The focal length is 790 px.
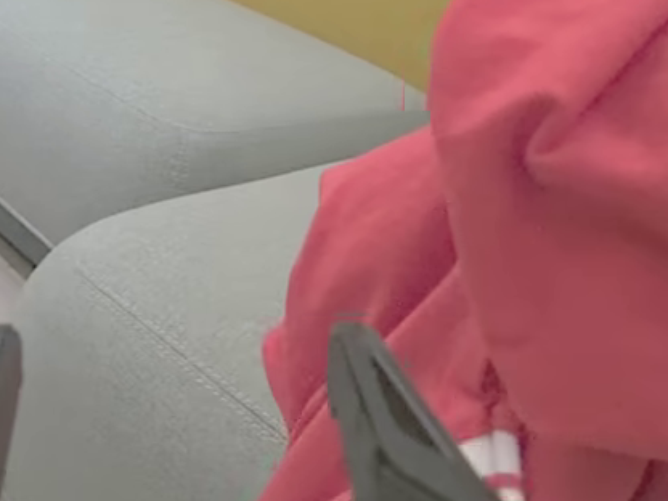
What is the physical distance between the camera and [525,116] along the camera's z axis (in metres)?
0.142

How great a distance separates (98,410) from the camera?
0.507m

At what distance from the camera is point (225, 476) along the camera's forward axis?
450 millimetres

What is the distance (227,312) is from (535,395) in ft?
1.229

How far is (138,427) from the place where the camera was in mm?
486

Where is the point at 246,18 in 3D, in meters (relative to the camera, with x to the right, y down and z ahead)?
(-0.141, -0.372, 1.249)

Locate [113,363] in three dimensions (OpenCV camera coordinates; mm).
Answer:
(-146, 75, 504)

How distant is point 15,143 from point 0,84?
0.275ft

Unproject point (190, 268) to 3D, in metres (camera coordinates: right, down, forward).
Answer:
(-0.101, 0.012, 0.546)

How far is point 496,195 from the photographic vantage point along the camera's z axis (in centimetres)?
14.8

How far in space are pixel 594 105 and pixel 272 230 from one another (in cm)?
47.4

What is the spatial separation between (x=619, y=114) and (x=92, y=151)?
0.825 metres

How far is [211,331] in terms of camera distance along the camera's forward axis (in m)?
0.498

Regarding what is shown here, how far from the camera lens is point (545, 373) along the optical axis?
0.152 metres

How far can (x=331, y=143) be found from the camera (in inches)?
38.65

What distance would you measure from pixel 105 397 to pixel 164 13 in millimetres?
780

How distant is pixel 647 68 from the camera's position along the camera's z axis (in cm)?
14.1

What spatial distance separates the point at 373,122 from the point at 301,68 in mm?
132
